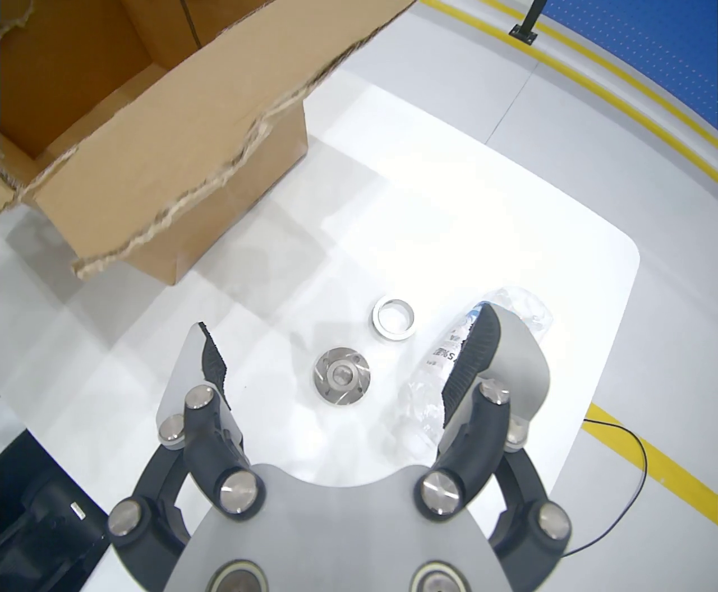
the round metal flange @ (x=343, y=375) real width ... 6 cm
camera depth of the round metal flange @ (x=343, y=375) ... 27 cm
